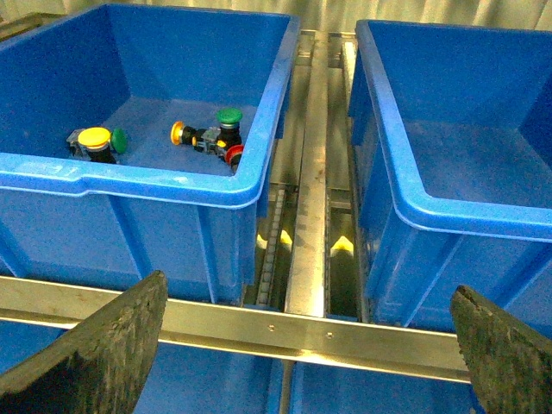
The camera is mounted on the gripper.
Prompt: Can you confirm the metal roller track @ [310, 198] lies to the right of the end effector? Answer yes or no.
Response: yes

Prompt: How far away from the fingertips is the cross rail @ [285, 328]?
Response: roughly 24.2 cm

Prompt: On which side, left or right, of the fingers is the yellow button @ [93, 139]?
Response: left

Prompt: tool tip to the empty blue bin @ [448, 211], distance please
Response: roughly 15.3 cm

Prompt: if the hand moves 50 cm straight ahead, does it still fall short of the yellow button @ [93, 139]
Answer yes or no.
Response: no

